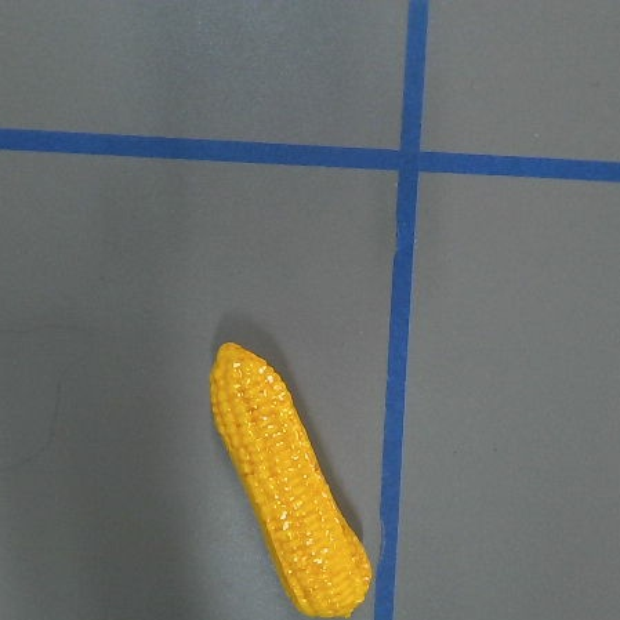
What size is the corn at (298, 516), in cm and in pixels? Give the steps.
True size: about 13.6 cm
Endpoints: (219, 350), (347, 617)
Size in the image = sqrt((347 - 219)^2 + (617 - 350)^2) = 296 px
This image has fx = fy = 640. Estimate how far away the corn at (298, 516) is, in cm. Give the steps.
Distance = focal length * true size / size in the image = 640 * 13.6 / 296 = 29.4 cm
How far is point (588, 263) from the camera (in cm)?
32.4
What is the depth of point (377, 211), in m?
0.316
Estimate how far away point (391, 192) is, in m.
0.316
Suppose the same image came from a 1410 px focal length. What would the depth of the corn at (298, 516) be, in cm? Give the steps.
Distance = focal length * true size / size in the image = 1410 * 13.6 / 296 = 64.8 cm
